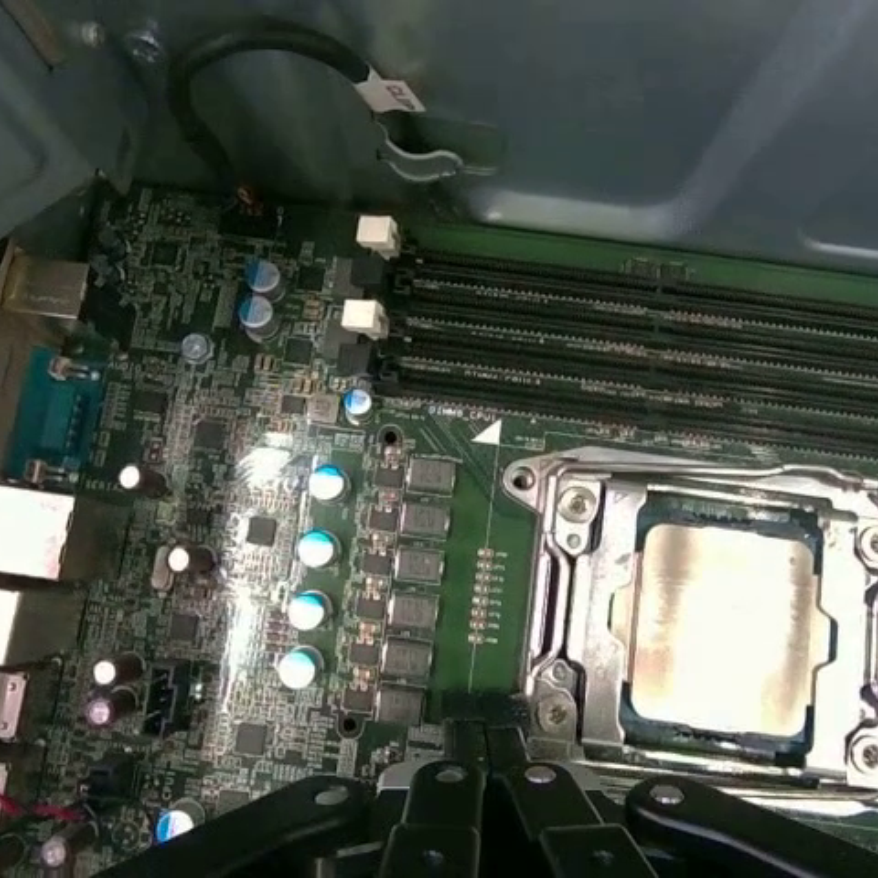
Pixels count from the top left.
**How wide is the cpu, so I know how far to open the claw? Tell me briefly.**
Edge to edge, the cpu spans 4.4cm.

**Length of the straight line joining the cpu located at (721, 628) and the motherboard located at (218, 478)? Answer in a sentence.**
The segment joining the cpu and the motherboard has a length of 12.2cm.

